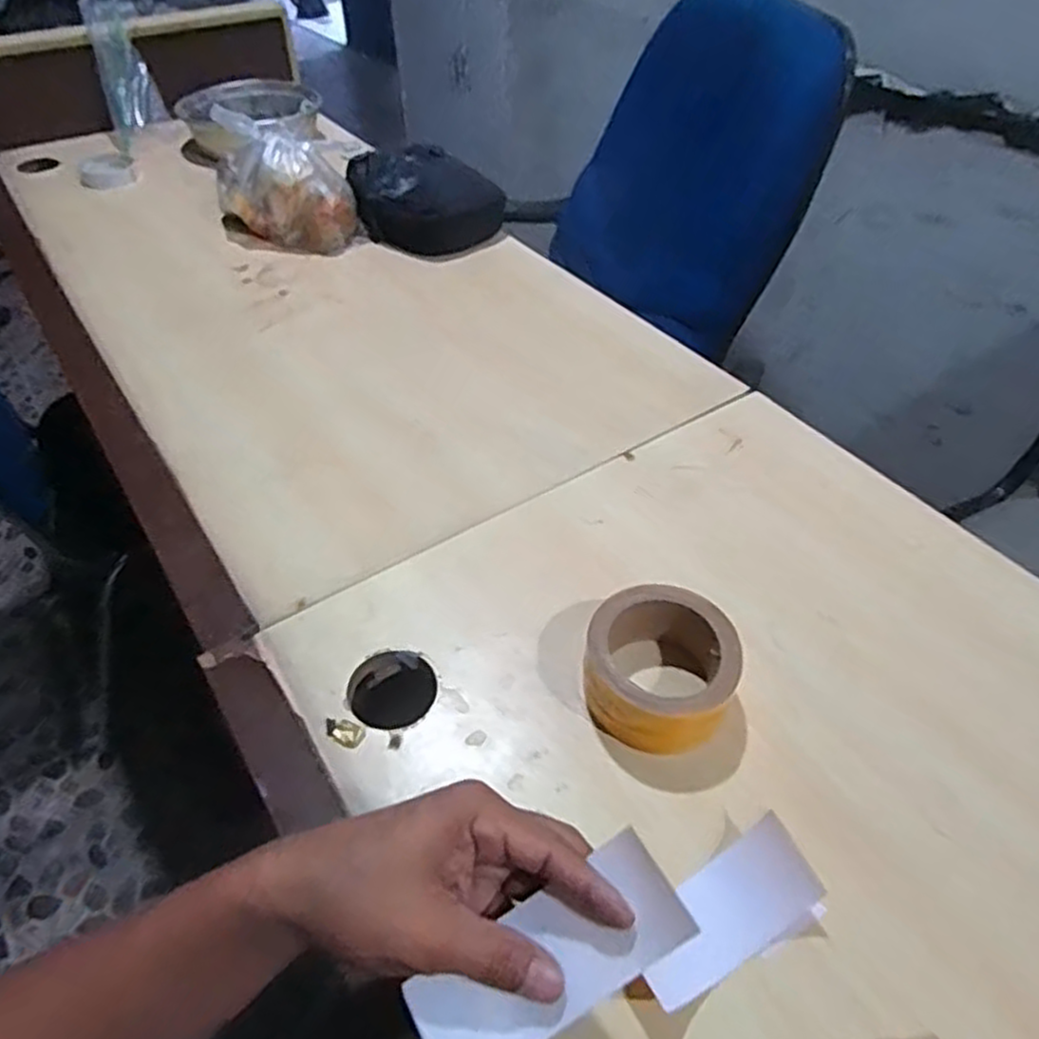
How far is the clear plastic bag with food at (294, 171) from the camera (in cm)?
98.3
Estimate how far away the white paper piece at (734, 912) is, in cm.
41.1
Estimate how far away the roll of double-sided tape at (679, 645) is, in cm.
50.5
